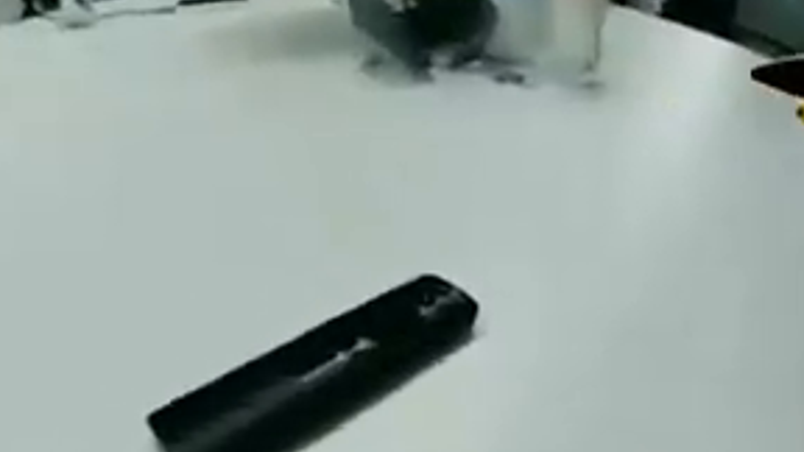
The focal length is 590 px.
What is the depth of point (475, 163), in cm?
42.8
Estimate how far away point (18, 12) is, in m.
1.852
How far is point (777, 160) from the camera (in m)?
0.574
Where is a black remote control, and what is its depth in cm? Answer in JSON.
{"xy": [221, 433], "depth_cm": 19.1}
